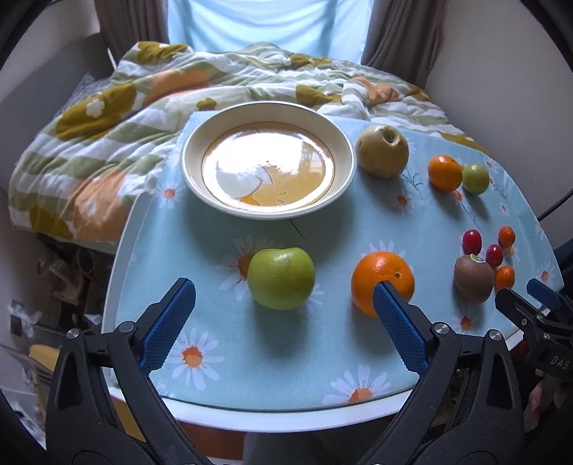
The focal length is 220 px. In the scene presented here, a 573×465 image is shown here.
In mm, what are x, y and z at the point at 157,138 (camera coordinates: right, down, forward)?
(-397, -282, 549)

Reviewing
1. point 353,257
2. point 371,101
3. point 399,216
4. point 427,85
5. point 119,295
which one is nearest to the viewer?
point 119,295

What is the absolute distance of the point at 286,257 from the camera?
157mm

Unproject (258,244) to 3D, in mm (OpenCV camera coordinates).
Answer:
(-27, 12, 212)

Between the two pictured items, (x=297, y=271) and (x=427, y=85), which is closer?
(x=297, y=271)

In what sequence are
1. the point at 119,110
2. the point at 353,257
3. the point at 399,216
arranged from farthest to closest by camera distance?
1. the point at 119,110
2. the point at 399,216
3. the point at 353,257

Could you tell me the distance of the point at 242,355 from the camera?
0.526 feet

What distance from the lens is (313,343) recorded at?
171mm

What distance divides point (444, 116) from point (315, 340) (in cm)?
107.7

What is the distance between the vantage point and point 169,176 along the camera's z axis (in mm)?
242

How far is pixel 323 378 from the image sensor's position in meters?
0.154

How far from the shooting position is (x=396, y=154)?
0.229 m

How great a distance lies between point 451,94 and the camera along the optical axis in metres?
0.810

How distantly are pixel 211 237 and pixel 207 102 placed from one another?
577 millimetres

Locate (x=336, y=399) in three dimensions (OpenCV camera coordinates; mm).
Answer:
(42, 140, 143)

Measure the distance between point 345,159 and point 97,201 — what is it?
0.603m

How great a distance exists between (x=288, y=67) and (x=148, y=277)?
108.5cm

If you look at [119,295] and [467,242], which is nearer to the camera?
[119,295]

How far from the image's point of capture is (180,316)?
9.5cm

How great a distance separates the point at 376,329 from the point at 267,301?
0.349ft

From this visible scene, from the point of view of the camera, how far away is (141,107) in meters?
0.560

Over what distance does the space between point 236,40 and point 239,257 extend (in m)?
1.505

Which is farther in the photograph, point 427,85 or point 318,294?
point 427,85
